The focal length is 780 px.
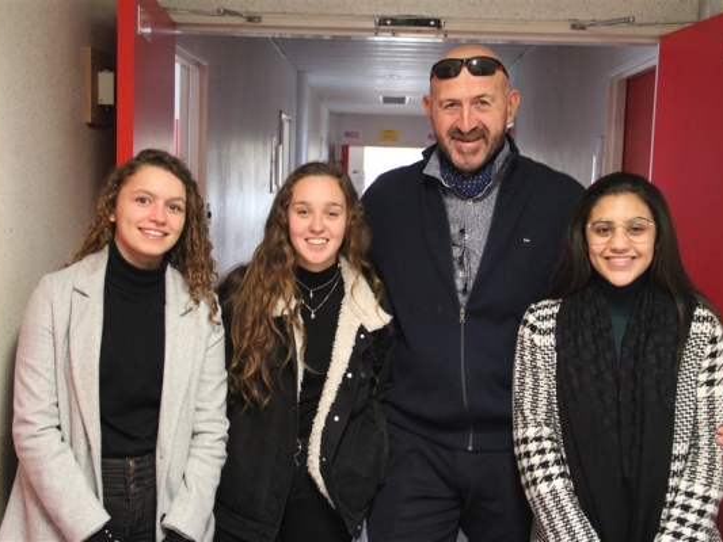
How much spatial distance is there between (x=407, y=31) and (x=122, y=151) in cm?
121

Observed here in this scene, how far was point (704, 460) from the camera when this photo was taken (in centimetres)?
164

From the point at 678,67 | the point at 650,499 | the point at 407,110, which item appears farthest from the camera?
the point at 407,110

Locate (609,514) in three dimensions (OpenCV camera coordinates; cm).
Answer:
(54, 53, 167)

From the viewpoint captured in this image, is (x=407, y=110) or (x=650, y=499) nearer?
(x=650, y=499)

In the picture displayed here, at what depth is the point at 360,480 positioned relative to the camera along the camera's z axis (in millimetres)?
1877

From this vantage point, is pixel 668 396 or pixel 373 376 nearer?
pixel 668 396

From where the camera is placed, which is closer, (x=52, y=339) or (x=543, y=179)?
(x=52, y=339)

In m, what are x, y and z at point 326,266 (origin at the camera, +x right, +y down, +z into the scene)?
(-0.09, -0.01, 1.96)

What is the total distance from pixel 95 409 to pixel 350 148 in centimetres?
1411

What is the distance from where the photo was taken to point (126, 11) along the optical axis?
243 cm

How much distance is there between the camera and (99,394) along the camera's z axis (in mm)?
1698

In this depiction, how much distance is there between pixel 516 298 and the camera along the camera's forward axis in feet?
6.31

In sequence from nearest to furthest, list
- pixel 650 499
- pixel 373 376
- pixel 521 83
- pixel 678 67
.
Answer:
pixel 650 499 < pixel 373 376 < pixel 678 67 < pixel 521 83

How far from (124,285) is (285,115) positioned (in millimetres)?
6764

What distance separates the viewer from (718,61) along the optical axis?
271 cm

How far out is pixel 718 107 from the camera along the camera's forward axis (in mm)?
2697

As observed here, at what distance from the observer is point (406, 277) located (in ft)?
6.58

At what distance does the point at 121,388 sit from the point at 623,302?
1.14 meters

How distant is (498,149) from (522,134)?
641 centimetres

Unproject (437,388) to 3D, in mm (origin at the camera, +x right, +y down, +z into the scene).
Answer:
(188, 290, 1915)

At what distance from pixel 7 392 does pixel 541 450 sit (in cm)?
132

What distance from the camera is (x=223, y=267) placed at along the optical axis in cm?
554
